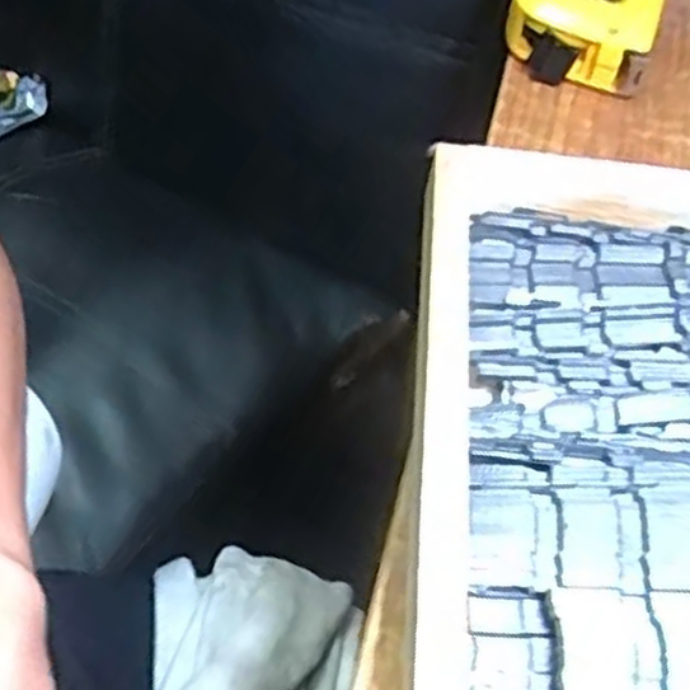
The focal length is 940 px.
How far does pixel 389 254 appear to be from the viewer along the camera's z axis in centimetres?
88.4

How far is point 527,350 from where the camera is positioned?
0.323 m

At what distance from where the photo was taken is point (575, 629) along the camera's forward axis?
24.4 cm

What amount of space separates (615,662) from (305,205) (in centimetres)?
75.1

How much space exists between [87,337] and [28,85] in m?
0.374

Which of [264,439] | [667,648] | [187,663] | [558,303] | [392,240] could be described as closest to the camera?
[667,648]

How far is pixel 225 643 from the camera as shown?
44.9cm

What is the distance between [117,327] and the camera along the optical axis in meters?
0.818

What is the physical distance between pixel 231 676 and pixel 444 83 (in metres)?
0.556

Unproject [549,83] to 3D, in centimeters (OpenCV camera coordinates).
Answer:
(9.6, -12.3, 46.5)

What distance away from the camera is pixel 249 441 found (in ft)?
2.559

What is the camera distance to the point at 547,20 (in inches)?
17.80

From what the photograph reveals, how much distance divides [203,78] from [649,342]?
2.536 feet

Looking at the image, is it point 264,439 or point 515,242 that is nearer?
point 515,242

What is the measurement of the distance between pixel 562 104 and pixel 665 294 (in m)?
0.142

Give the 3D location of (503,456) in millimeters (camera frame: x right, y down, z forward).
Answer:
(46, 34, 282)

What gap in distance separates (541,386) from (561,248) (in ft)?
0.250

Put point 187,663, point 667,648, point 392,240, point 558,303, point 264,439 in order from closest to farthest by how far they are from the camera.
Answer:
1. point 667,648
2. point 558,303
3. point 187,663
4. point 264,439
5. point 392,240

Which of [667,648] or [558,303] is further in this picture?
[558,303]

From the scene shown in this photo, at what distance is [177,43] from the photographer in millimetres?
996

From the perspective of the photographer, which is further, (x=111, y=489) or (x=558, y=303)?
(x=111, y=489)

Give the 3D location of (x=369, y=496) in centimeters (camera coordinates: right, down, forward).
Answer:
(1.8, 12.4, 76.0)

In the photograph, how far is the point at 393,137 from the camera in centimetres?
87.3
